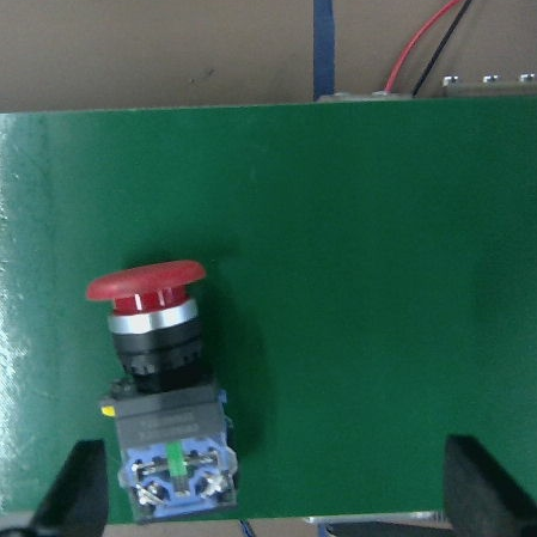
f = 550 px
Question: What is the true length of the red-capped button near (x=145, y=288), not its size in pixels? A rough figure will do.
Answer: 0.04 metres.

